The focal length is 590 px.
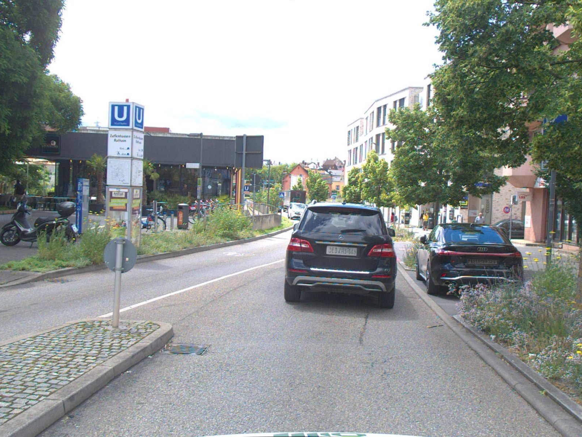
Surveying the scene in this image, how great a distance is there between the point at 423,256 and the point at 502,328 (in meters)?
7.27

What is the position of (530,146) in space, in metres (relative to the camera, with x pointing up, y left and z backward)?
(0.88, -3.11, -7.63)

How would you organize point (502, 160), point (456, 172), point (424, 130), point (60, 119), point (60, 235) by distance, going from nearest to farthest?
point (502, 160), point (60, 235), point (456, 172), point (424, 130), point (60, 119)

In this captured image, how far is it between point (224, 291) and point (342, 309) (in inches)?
100

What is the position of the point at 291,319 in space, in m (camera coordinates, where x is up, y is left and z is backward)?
(-1.40, -0.01, -8.53)

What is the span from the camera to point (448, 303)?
10646 mm

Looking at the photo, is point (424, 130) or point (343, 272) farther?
point (424, 130)

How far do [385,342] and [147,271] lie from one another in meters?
8.05

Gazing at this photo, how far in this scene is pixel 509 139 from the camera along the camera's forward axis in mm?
7736

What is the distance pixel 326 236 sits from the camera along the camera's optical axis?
9354 millimetres

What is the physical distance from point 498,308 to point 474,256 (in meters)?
4.16

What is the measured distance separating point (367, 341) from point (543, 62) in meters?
3.94

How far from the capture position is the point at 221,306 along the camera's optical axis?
946 cm

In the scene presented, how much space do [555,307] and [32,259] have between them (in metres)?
10.8

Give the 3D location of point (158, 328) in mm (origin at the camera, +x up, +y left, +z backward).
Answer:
(-1267, 1602, -7114)

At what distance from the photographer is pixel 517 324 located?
716 centimetres

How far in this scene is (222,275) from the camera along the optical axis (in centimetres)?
1346

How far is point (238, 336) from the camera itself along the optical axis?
24.2ft

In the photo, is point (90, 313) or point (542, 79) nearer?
point (542, 79)

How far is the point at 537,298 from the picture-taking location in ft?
25.9

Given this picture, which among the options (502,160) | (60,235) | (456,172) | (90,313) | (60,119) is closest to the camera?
(502,160)

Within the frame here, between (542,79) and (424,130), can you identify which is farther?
(424,130)

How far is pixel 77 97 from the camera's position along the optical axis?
2966 centimetres
